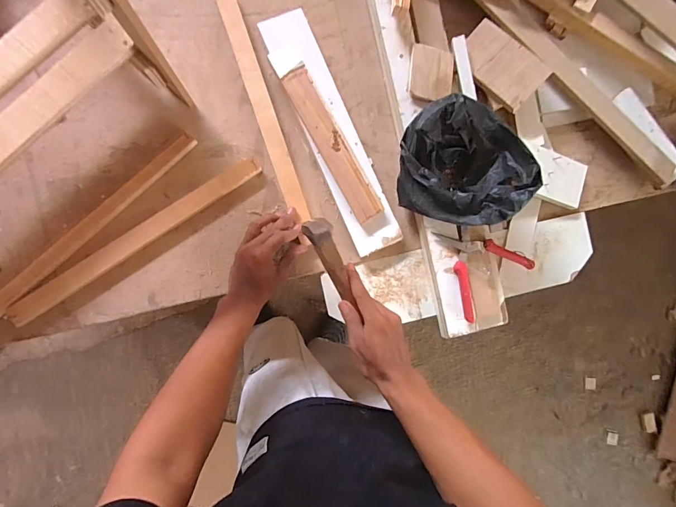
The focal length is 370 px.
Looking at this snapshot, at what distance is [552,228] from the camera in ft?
2.194

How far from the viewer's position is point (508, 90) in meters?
0.616

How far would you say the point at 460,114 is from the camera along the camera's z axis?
0.556 metres

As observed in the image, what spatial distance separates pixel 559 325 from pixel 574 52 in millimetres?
1115

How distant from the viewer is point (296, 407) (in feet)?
1.816

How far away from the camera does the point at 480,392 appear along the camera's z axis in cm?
137.8

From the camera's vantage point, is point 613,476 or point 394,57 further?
point 613,476

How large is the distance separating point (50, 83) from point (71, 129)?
0.097 meters

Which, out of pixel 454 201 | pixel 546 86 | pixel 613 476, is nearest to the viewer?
pixel 454 201

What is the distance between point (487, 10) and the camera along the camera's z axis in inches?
24.39

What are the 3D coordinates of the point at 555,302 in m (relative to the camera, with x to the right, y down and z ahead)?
(0.852, 0.192, 1.448)

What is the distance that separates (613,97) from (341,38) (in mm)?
497

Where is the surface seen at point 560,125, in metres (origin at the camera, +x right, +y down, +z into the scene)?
(0.407, -0.234, 0.675)

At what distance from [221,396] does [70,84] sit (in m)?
0.450

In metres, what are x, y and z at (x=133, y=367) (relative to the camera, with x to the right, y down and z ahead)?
(-0.700, 0.391, 1.267)

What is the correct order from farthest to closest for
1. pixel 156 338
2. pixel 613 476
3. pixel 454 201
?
pixel 613 476 > pixel 156 338 > pixel 454 201

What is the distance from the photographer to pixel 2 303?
54.0cm

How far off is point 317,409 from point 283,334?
0.865 feet

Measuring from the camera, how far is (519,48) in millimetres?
617

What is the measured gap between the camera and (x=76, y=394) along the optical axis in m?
1.213

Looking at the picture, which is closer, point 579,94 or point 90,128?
point 90,128

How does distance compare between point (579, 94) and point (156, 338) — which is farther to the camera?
point (156, 338)

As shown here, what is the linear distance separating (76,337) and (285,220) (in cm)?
105.6
